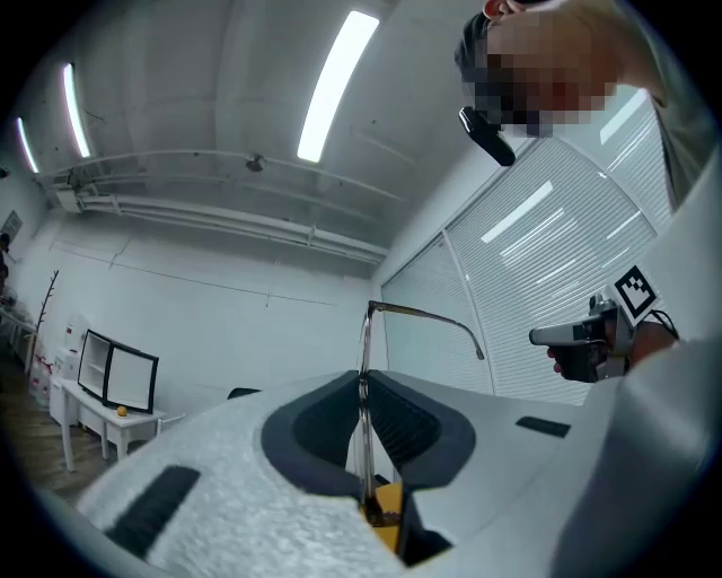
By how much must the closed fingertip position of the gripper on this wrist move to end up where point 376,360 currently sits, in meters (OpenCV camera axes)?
(0.164, 0.764, 1.725)

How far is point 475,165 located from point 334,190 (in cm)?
186.3

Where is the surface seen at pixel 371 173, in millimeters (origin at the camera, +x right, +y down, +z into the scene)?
(148, -1601, 2093)

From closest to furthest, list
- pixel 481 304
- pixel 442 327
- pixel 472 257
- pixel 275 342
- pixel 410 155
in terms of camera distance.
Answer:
pixel 481 304, pixel 472 257, pixel 442 327, pixel 275 342, pixel 410 155

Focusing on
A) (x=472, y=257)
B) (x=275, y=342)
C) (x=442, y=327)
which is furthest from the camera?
(x=275, y=342)

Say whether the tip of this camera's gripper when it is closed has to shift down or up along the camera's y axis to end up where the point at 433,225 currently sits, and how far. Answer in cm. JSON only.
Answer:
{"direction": "up", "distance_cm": 65.9}

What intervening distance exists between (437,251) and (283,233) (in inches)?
63.82

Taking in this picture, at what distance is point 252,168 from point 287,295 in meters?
1.375

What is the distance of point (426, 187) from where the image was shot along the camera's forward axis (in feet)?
5.413

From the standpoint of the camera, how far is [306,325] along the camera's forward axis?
1863mm

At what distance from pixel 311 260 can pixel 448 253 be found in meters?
1.748

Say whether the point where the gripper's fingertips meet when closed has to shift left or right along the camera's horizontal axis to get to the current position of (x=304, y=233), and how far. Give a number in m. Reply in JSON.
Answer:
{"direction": "left", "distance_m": 0.639}

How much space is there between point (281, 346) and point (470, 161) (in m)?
2.533

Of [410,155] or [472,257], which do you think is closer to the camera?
[472,257]

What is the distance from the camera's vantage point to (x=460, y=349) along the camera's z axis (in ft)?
3.393

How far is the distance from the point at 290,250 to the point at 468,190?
2184 millimetres

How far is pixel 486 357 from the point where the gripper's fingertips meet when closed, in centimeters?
110.5

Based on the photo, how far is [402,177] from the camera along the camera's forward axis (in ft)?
6.999

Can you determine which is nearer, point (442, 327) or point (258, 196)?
point (442, 327)

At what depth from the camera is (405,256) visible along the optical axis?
1831 millimetres

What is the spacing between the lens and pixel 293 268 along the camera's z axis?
2.142 meters

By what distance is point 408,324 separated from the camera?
1.590 m

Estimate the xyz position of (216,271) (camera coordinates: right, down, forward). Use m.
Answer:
(-1.720, -0.203, 1.657)

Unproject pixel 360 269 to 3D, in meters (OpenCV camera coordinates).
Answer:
(-0.010, -0.298, 2.598)

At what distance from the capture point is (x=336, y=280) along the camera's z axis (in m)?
2.328

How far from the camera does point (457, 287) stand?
45.69 inches

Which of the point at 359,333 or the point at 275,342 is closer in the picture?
the point at 275,342
